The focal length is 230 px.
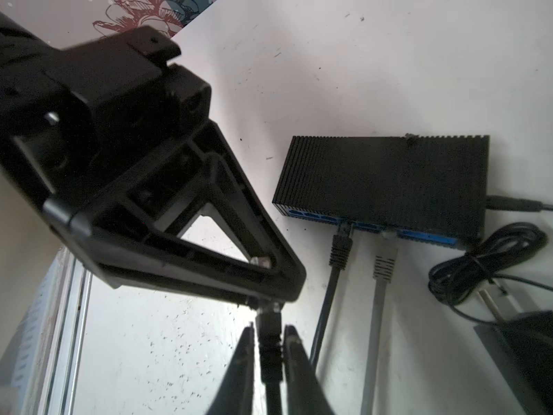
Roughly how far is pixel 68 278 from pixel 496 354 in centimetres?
46.5

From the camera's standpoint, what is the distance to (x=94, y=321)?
0.276 m

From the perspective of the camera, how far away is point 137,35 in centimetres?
8.1

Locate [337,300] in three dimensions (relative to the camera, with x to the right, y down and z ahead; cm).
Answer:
(4.5, 6.5, 17.8)

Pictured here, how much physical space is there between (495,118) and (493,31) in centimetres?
8.7

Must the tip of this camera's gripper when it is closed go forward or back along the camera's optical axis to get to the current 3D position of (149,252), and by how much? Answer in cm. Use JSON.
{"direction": "back", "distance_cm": 2.0}

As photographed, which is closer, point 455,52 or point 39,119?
point 39,119

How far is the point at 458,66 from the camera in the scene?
0.206 metres

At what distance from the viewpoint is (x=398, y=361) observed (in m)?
0.151

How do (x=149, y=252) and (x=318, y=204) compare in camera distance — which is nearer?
(x=149, y=252)

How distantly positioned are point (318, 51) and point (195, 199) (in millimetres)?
263

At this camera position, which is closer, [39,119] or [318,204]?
[39,119]

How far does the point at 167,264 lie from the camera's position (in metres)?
0.078

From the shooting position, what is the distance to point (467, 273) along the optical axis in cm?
14.3

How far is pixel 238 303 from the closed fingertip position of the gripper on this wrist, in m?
0.018

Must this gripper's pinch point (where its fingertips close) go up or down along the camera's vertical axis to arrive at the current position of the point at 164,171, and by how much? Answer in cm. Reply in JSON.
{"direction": "up", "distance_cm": 6.2}

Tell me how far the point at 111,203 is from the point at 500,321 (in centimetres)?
18.2

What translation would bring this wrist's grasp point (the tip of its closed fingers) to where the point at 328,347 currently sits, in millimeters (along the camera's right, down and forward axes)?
(41, 44, 74)

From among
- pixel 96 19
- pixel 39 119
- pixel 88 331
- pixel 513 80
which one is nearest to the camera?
pixel 39 119

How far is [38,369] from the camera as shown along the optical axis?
28.4 centimetres

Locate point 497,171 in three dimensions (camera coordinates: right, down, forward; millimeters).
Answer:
(154, -24, 167)

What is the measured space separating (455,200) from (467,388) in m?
0.100

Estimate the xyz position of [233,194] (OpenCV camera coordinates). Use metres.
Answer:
(-0.020, -0.006, 0.105)

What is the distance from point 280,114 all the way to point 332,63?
0.082 meters

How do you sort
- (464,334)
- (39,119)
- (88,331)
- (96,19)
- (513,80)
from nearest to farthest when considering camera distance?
(39,119), (464,334), (513,80), (88,331), (96,19)

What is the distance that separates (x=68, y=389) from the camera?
0.254m

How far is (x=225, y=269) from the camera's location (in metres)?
0.089
